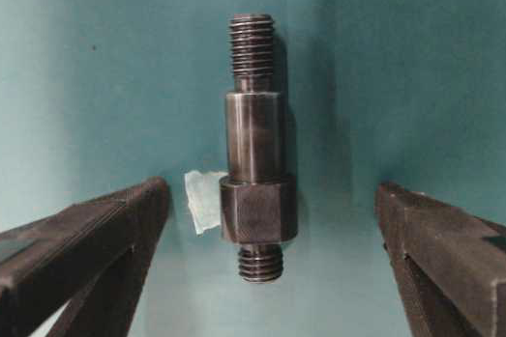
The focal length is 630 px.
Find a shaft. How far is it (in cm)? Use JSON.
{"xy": [257, 186], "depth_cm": 13.8}
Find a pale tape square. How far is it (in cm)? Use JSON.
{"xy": [201, 200], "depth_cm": 15.3}
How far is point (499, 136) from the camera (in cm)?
15.3
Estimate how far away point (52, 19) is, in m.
0.139
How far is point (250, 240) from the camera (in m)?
0.141
